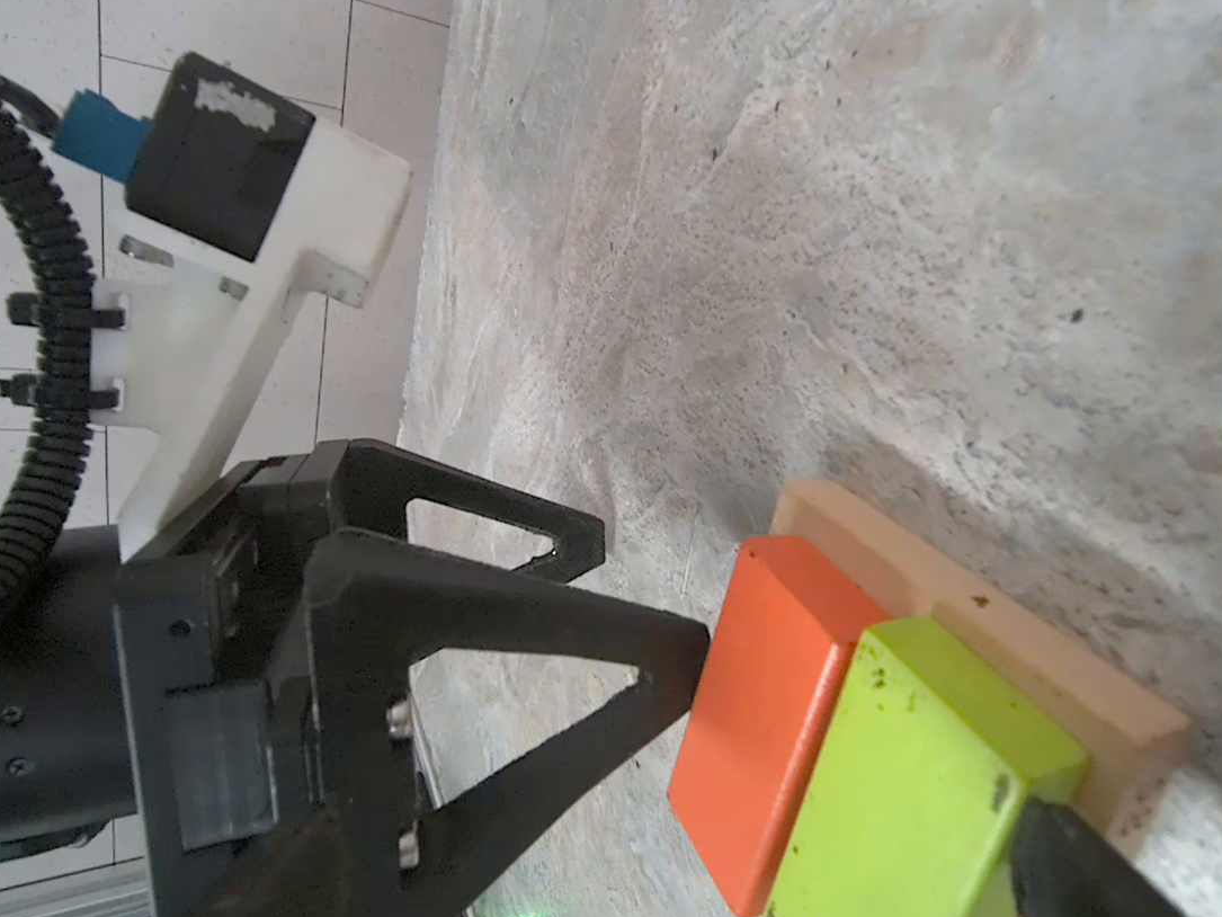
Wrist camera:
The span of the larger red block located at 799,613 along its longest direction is 6 cm.
